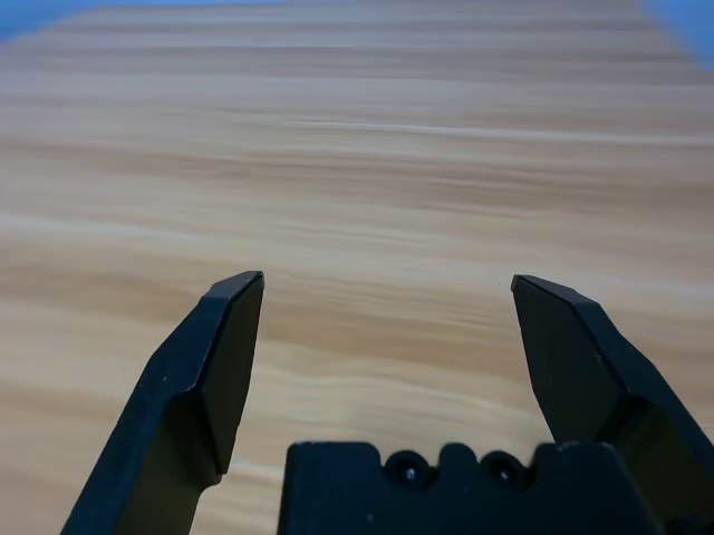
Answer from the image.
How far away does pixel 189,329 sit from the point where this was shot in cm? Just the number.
9.2
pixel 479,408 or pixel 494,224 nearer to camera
pixel 479,408
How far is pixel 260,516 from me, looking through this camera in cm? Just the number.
20.3
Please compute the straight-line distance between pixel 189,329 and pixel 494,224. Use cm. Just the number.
27.3
